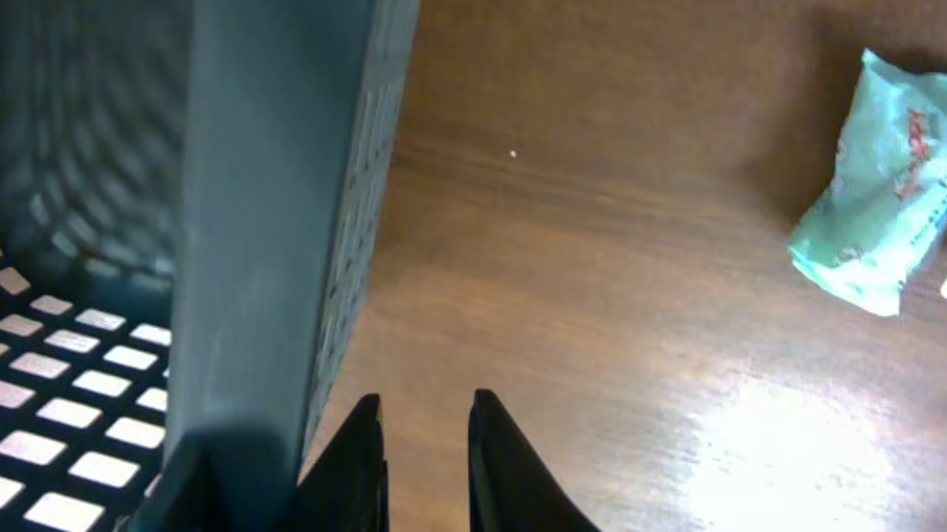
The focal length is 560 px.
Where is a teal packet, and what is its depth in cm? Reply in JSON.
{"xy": [870, 229], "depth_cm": 25.7}
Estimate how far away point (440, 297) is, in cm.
34.9
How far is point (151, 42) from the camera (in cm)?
29.4
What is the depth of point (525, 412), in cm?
36.4
